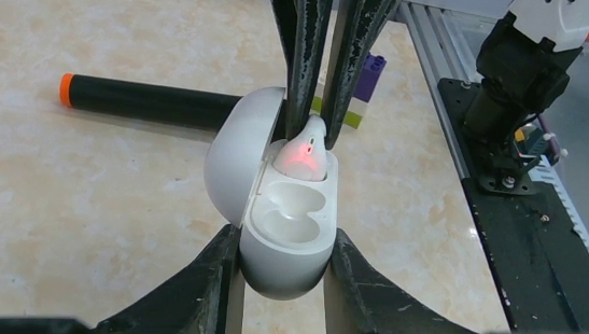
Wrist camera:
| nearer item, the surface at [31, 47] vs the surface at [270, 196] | surface at [270, 196] |
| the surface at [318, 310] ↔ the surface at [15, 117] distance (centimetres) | 34.2 |
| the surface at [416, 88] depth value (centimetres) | 63.0 |
